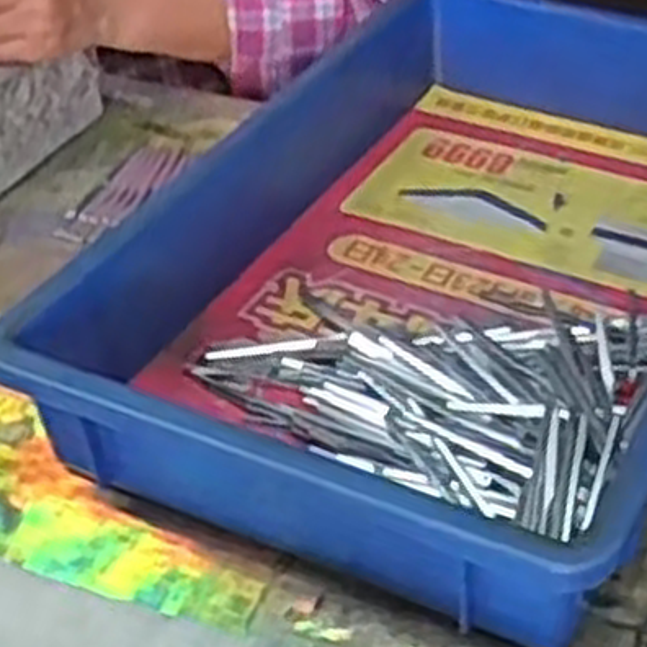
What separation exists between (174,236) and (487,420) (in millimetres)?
192

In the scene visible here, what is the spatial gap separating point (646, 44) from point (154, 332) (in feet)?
1.11

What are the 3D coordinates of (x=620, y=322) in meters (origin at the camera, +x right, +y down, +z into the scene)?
(0.152, -0.001, 0.626)

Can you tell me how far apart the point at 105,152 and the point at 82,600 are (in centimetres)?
35.8

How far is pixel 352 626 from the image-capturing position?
1.661 ft

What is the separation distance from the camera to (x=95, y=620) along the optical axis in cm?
51.9

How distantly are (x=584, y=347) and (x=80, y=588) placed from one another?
10.33 inches

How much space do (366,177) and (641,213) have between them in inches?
6.51

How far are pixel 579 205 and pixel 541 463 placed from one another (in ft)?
0.77

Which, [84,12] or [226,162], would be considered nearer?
[226,162]

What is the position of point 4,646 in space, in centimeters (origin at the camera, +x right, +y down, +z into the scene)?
(-12.9, 13.1, 51.0)

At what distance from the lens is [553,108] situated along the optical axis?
2.586ft

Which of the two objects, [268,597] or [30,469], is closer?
[268,597]

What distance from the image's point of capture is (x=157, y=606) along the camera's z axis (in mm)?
523

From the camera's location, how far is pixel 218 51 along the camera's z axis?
859 millimetres

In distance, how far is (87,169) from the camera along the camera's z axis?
792 millimetres

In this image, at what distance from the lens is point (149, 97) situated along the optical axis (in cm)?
85.3

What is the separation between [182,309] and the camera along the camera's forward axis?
0.67m

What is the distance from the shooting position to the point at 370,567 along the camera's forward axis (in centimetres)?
49.9

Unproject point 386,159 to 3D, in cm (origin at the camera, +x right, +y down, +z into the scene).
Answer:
(3.9, -10.0, 76.5)

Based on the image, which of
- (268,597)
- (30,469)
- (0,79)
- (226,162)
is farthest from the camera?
(0,79)

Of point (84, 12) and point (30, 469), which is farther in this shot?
point (84, 12)

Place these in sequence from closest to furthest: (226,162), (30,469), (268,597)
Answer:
(268,597)
(30,469)
(226,162)
